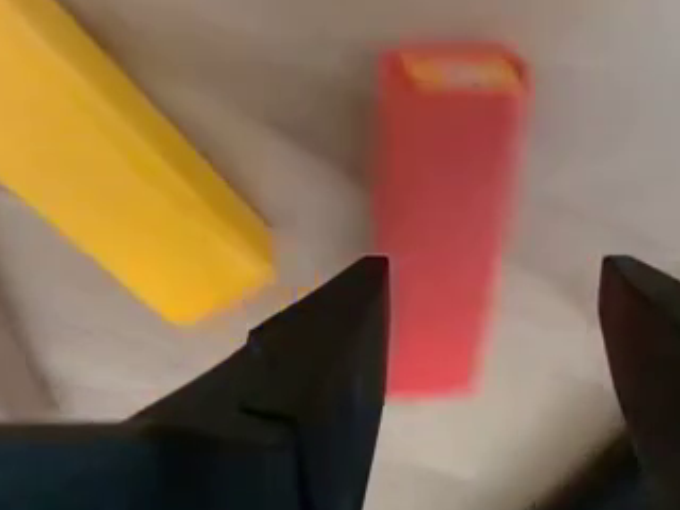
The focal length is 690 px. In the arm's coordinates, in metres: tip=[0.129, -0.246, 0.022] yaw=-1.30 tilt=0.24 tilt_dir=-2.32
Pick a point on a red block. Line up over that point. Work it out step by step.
Red block: pixel (445, 211)
Where the gripper would land: (488, 218)
Error right in the image: about -0.008 m
Error up in the image: about 0.002 m
Image right, in the arm's axes = (cos(yaw), sin(yaw)) = (cos(-1.30), sin(-1.30)) = (0.267, -0.964)
Image up, in the arm's axes = (-sin(yaw), cos(yaw)) = (0.964, 0.267)
Move = error right * image right + error up * image up = -0.008 * (0.267, -0.964) + 0.002 * (0.964, 0.267) = (0.000, 0.008) m
Target = tip + move = (0.129, -0.246) + (0.000, 0.008) = (0.129, -0.238) m
Distance to move = sqrt(0.000^2 + 0.008^2) = 0.008 m
Lined up before moving (within 0.02 m)? 0.008 < 0.02, so yes
